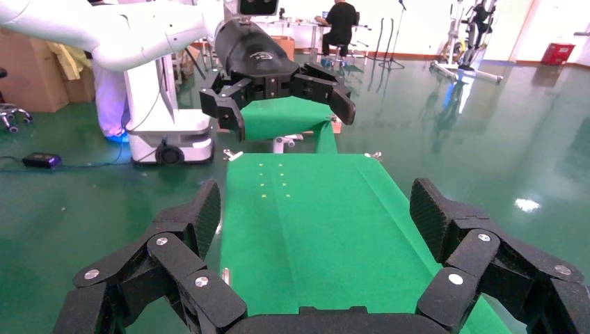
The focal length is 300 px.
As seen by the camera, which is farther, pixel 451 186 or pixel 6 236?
pixel 451 186

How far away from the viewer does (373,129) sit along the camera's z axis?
9.123 feet

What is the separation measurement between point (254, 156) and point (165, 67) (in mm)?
1171

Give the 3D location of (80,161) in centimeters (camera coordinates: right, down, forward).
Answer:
(-141.4, -6.1, 196.3)

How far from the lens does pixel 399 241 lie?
2.542 ft

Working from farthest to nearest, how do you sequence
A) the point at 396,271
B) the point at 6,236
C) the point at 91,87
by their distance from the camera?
1. the point at 91,87
2. the point at 6,236
3. the point at 396,271

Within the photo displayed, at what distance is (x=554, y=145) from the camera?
2615 mm

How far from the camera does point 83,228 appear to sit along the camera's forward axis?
4.798ft

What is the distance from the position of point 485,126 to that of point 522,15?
135.03 inches

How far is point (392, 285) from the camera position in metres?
0.660

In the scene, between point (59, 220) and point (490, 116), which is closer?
point (59, 220)

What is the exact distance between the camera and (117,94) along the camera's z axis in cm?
201.0

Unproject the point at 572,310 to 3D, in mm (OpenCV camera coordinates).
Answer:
(70, 36, 76)

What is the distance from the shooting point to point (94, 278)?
0.085 m

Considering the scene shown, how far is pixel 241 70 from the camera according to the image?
30.8 cm

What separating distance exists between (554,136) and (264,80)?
11.270 ft

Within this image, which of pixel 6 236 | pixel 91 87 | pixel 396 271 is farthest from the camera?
pixel 91 87

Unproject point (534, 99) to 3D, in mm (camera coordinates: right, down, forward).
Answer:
(2879, -864, 3639)

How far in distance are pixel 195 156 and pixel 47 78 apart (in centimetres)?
157.4

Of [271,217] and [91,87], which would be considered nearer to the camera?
[271,217]

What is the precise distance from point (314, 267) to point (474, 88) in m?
4.161

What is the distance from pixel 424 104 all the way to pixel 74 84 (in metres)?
3.469

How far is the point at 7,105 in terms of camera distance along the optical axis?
2.343 m
